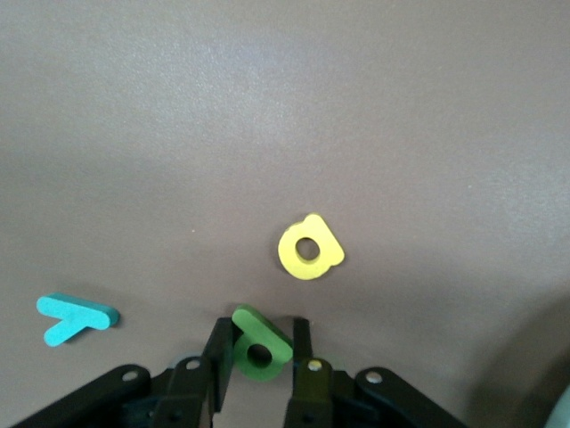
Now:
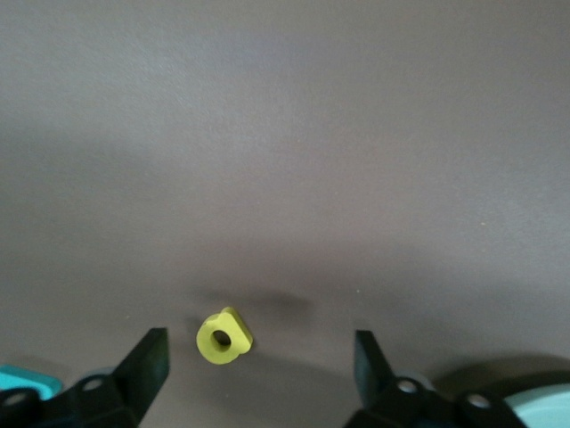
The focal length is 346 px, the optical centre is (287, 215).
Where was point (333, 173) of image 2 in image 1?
[434, 43]
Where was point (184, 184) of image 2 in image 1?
[257, 67]
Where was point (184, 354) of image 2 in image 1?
[262, 273]
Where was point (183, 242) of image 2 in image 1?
[256, 137]
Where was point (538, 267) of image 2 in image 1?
out of view
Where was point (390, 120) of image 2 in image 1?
out of view
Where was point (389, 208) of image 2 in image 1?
[505, 81]
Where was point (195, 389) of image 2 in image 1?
[275, 315]
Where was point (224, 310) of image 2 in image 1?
[310, 214]
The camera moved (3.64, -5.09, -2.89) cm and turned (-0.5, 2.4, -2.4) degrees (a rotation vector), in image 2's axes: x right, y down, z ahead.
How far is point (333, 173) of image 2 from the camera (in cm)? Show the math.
Match in image 1: (434, 43)
Lens distortion: small
With the camera's turn undone = (434, 43) rotated by (0.5, -2.4, 2.4) degrees = (425, 48)
Parallax in y = 48 - 173 = -125 px
Pixels from centre = 48 - 215 = -167 px
Depth = (focal length · move down - pixels from centre · move ahead) / parallax = (346 · (-5.09) - (-167) · (-2.89)) / (-125) = (-1761.14 - 482.63) / (-125) = -2243.77 / (-125) = 18.0 cm
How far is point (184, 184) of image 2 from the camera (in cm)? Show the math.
Match in image 1: (257, 67)
Lens distortion: small
With the camera's turn undone = (257, 67) rotated by (0.5, -2.4, 2.4) degrees = (249, 61)
Parallax in y = 61 - 184 = -123 px
Pixels from centre = 61 - 215 = -154 px
Depth = (focal length · move down - pixels from centre · move ahead) / parallax = (346 · (-5.09) - (-154) · (-2.89)) / (-123) = (-1761.14 - 445.06) / (-123) = -2206.2 / (-123) = 17.9 cm
